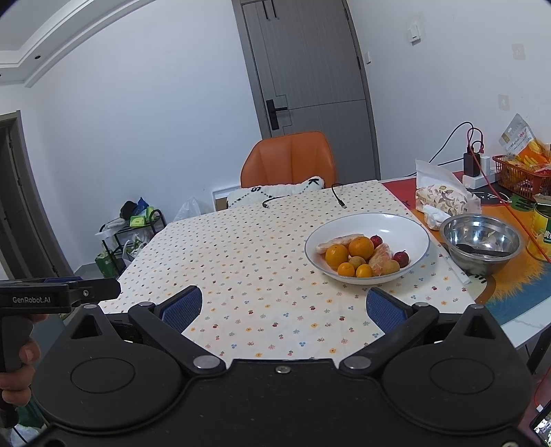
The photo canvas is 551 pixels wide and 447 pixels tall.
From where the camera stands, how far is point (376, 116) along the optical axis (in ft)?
5.686

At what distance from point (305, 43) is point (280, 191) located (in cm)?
130.8

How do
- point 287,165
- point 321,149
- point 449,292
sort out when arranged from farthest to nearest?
point 287,165 > point 321,149 > point 449,292

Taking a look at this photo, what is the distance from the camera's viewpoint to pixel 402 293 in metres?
0.322

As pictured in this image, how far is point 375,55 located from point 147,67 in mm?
1732

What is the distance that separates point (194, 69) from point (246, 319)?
6.412 ft

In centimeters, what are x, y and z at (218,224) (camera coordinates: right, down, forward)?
(-18.4, -0.8, 71.3)

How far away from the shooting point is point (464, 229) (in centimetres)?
36.0

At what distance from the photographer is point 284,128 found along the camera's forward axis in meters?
1.837

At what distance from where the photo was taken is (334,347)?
0.271m

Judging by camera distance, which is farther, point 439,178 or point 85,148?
point 85,148

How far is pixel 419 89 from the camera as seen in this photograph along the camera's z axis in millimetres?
1046

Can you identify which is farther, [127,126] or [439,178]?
[127,126]

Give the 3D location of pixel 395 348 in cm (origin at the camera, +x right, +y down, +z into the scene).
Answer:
(3.1, 3.4, 6.0)

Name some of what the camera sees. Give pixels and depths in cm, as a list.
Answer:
- shallow white blue-rimmed bowl (406,227): 41.9 cm
- steel bowl (482,240): 33.8 cm

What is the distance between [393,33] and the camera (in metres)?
1.038

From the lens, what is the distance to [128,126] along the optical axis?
1.753m

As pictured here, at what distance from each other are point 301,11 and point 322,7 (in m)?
0.174
